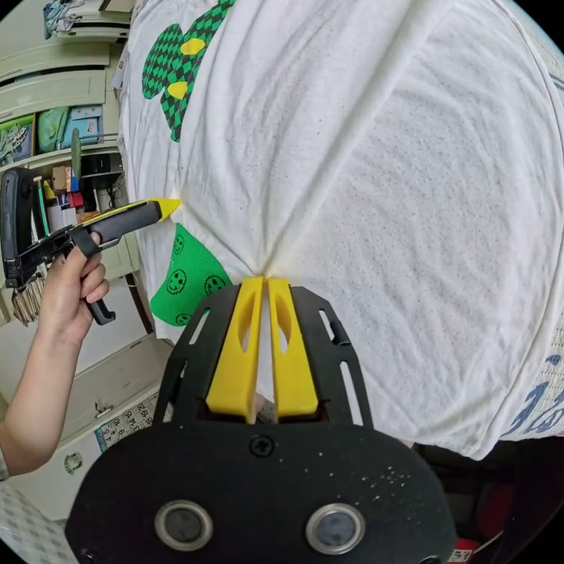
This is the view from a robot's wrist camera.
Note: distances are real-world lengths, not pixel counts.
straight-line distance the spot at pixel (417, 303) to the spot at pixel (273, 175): 144 mm
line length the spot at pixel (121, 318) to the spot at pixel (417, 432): 2853 mm
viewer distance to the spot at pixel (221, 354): 75 mm
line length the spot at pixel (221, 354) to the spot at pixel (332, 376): 42 mm
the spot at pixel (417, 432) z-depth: 159 mm
